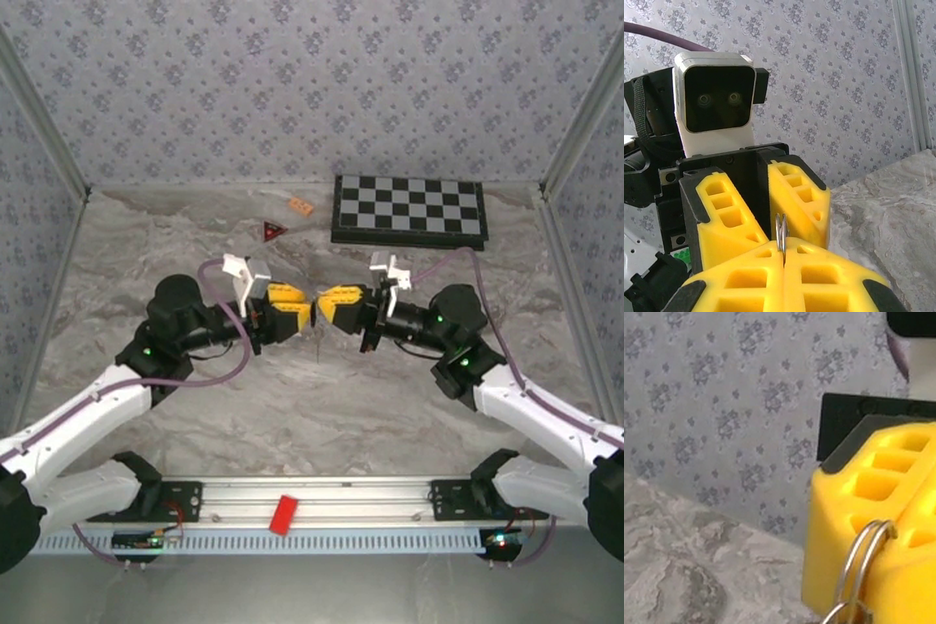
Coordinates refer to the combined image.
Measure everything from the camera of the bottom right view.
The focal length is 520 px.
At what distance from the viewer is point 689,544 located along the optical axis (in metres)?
0.64

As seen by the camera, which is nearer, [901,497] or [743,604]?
[901,497]

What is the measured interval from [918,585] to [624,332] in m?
0.77

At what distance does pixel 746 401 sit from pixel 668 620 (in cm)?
36.1

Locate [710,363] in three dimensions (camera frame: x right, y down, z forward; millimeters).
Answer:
(-100, -149, 763)

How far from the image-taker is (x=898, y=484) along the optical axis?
11.8 cm

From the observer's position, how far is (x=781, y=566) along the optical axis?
0.66 metres

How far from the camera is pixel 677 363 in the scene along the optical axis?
77.9 cm

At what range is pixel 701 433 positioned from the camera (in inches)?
31.56

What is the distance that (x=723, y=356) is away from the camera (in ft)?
2.47

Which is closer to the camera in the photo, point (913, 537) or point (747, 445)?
point (913, 537)

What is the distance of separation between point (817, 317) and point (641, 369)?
0.28 meters

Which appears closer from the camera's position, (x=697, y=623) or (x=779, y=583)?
(x=697, y=623)

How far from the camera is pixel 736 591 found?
58.3cm

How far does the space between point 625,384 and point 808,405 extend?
29.2 cm

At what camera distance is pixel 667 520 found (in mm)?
675

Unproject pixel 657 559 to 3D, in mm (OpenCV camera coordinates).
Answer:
(-143, 107, 595)

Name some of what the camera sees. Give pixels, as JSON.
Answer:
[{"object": "keyring", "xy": [854, 574]}]
